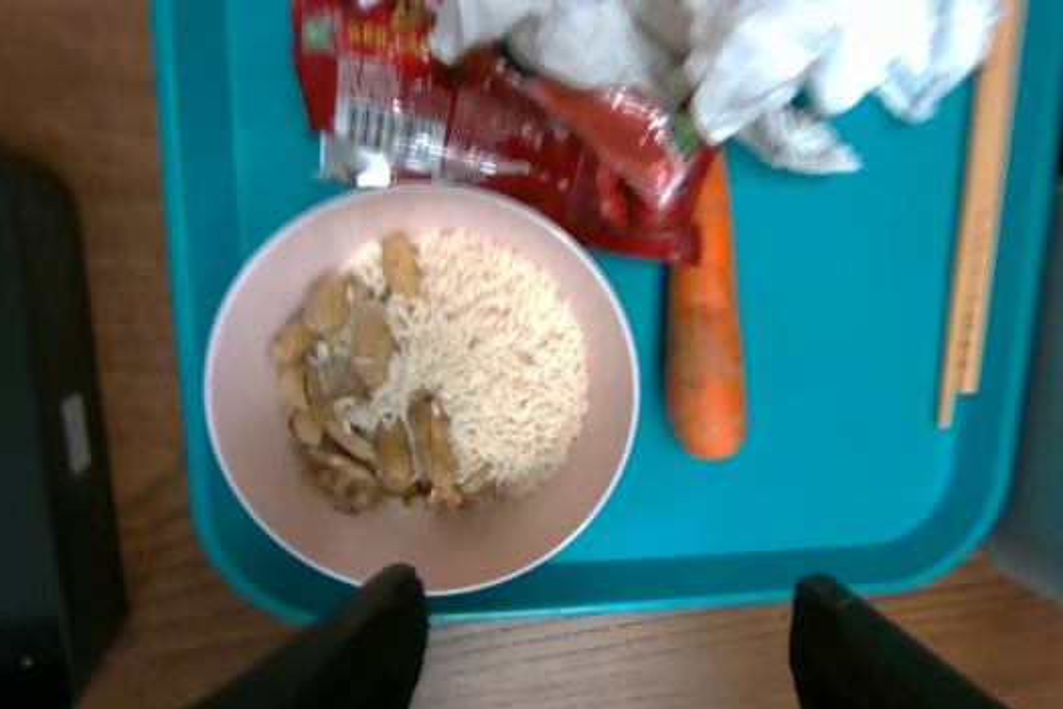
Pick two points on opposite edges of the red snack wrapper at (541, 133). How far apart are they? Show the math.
Real span: about 12.1 cm
Edge pixels: (297, 68), (702, 176)
Span in the image = sqrt((702 - 297)^2 + (176 - 68)^2) = 419 px
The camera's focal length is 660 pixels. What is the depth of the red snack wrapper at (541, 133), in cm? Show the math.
Depth = focal length * real span / span in the image = 660 * 12.1 / 419 = 19.1 cm
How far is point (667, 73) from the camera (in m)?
0.190
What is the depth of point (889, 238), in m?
0.253
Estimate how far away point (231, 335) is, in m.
0.179
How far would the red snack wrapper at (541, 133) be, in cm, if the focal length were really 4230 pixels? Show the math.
Depth = focal length * real span / span in the image = 4230 * 12.1 / 419 = 122.2 cm
